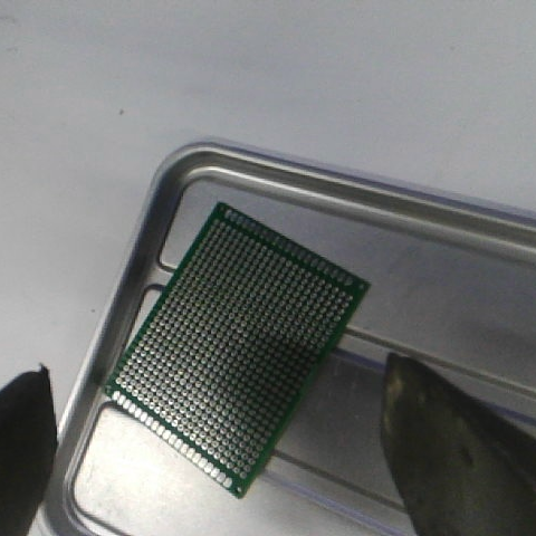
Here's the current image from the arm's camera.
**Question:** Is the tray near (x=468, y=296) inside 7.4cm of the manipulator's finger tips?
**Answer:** nope

